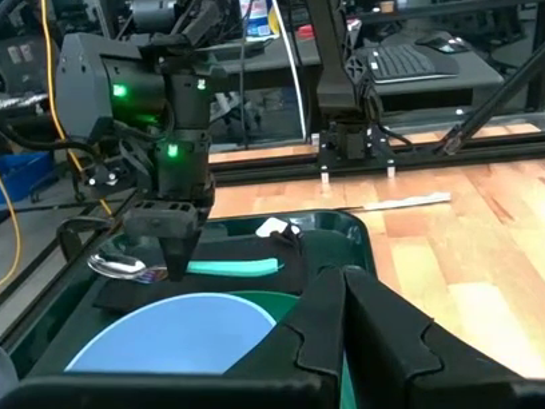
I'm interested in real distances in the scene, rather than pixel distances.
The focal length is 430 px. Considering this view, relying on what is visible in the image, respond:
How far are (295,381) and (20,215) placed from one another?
10.743 ft

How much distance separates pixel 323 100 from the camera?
66.1 centimetres

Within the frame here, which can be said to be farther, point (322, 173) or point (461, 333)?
point (322, 173)

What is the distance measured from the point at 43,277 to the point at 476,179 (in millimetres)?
2090

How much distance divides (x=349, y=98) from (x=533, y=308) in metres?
0.384

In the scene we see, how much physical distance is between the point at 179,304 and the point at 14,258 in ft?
7.893

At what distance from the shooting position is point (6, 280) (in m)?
2.150

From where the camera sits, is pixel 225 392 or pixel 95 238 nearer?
pixel 225 392

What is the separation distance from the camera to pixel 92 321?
0.457 meters

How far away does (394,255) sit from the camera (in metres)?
0.492

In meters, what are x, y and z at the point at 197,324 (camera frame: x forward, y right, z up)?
(0.338, -0.059, -0.093)

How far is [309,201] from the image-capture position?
64.5 centimetres

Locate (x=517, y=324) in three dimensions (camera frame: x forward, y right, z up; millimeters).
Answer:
(374, 219, -107)

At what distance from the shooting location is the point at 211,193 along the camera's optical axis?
1.347 feet

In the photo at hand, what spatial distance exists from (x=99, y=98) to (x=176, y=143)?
0.074 m

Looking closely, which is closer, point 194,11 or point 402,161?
point 194,11

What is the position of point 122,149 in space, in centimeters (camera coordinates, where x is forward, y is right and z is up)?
(38.1, -13.0, 4.8)

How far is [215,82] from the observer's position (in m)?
0.395

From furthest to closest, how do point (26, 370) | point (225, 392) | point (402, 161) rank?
point (402, 161)
point (26, 370)
point (225, 392)

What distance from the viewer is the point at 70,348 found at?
423 mm

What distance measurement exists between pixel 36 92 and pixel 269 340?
97.93 inches

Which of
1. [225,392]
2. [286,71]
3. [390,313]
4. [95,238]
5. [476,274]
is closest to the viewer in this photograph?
[225,392]

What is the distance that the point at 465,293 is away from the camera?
419 mm
